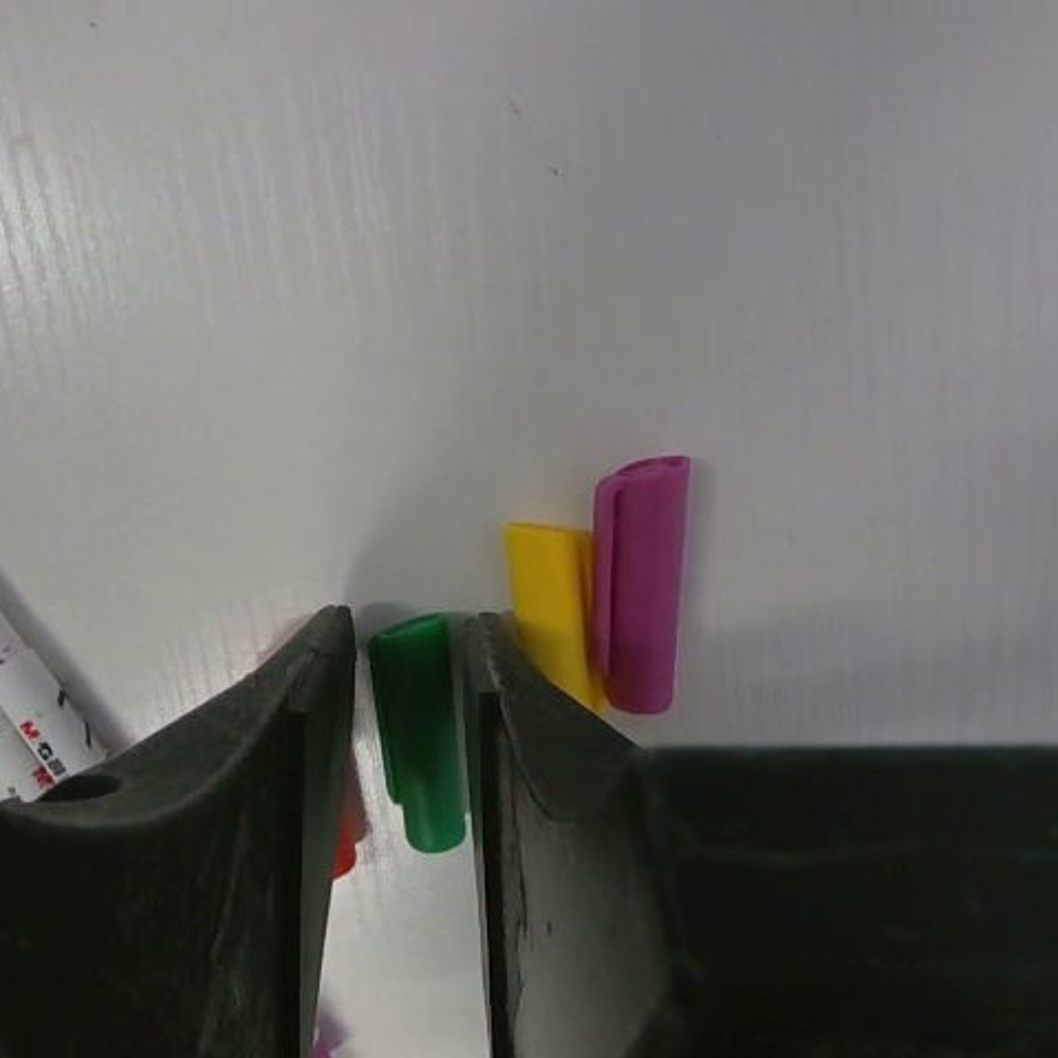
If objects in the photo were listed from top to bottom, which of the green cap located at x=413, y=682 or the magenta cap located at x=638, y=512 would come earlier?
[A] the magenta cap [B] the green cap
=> [A] the magenta cap
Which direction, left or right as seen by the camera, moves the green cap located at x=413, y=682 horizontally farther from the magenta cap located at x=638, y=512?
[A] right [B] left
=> [B] left
